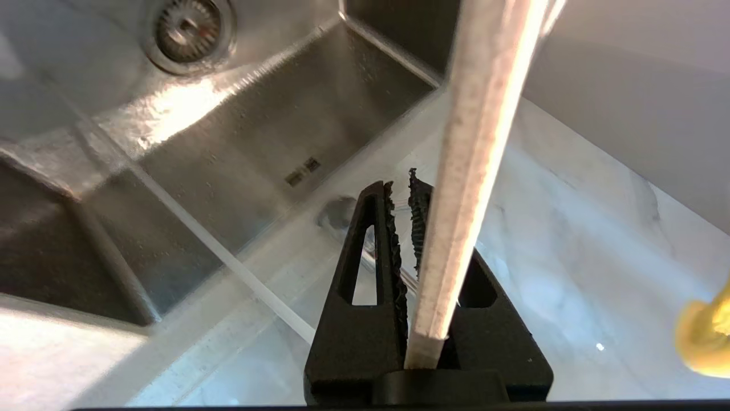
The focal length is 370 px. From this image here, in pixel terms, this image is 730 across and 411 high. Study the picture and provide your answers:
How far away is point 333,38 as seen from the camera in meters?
0.577

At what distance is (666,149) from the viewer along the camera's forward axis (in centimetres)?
55.9

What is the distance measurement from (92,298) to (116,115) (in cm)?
22.0

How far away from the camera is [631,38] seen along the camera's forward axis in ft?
1.619

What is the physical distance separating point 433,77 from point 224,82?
306 millimetres

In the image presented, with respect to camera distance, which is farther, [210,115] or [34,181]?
[210,115]

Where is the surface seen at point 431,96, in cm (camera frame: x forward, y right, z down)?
(55.0, 10.3, -16.8)

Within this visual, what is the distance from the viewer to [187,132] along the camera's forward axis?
506 mm

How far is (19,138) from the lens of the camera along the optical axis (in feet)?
1.220

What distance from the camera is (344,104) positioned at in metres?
0.538

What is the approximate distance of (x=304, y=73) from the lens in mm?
552

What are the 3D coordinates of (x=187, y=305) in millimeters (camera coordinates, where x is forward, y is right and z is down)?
(425, -205, 114)

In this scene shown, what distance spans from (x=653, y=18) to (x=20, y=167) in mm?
772

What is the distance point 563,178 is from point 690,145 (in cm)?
17.5

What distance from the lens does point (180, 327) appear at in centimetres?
42.6

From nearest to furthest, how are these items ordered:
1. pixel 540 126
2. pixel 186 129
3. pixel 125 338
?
pixel 125 338 → pixel 186 129 → pixel 540 126

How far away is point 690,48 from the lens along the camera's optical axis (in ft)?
1.491

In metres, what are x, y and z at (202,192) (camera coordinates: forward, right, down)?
(0.478, -0.211, -0.020)

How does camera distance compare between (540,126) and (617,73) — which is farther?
(540,126)

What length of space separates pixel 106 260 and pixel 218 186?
0.153 m

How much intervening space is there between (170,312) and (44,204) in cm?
17.8

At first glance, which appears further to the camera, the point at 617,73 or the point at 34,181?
the point at 617,73

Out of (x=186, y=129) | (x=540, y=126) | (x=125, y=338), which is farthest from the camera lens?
(x=540, y=126)
